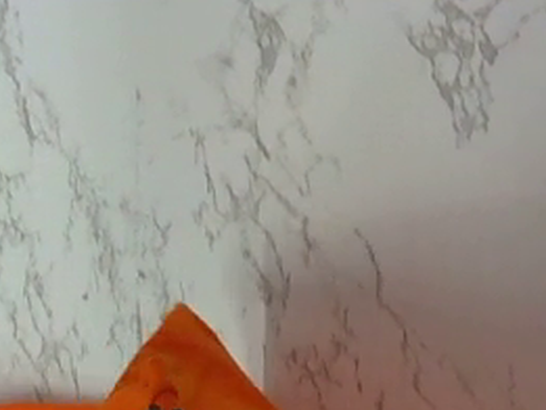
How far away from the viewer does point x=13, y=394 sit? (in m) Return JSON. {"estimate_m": 0.399}
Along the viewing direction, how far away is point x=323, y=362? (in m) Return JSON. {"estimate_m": 0.301}
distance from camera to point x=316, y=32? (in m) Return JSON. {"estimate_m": 0.325}
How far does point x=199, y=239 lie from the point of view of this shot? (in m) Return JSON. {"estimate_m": 0.344}
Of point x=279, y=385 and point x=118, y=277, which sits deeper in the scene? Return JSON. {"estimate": "point x=118, y=277"}
